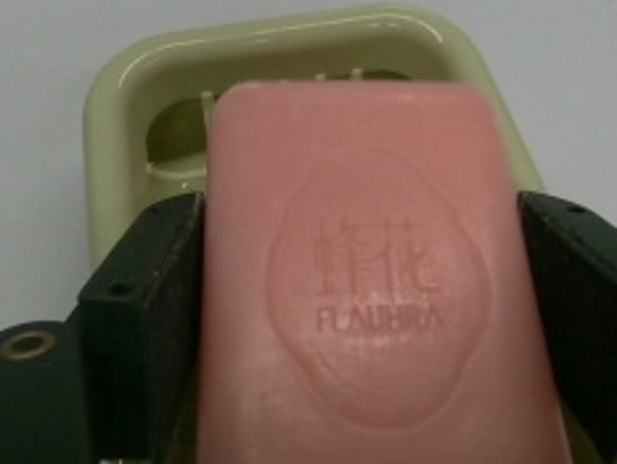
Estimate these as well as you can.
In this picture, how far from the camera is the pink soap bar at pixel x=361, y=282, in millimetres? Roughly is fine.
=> 74 millimeters.
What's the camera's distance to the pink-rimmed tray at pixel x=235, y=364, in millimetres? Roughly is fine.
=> I can't see the pink-rimmed tray here.
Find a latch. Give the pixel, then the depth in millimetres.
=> I can't tell, because I don't see any latch.
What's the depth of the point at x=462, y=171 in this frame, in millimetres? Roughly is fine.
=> 81 millimeters.
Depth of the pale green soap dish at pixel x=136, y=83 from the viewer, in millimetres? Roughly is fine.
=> 116 millimeters.
